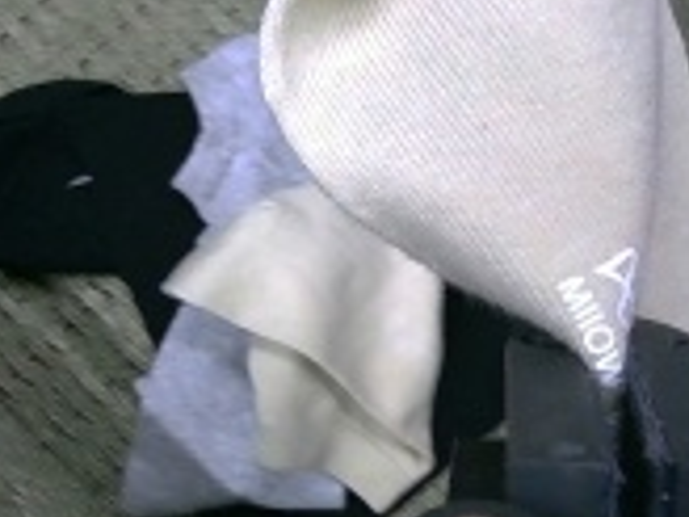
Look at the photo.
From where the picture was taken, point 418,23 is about 0.100 metres away.
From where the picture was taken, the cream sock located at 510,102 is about 0.100 metres away.
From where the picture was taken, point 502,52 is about 0.099 metres away.
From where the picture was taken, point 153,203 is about 0.359 metres away.
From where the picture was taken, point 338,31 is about 0.101 metres away.
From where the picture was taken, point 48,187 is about 0.364 metres away.
